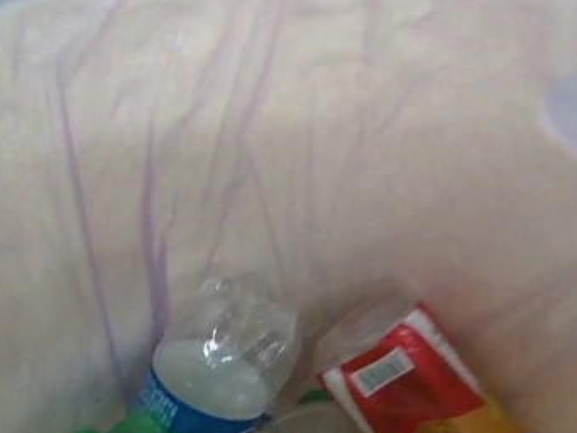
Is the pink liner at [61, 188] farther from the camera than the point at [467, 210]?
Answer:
No
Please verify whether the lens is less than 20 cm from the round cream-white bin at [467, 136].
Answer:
No
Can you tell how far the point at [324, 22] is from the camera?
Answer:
Maybe 0.222 m.
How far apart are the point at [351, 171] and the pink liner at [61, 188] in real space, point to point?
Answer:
Looks like 0.112 m.
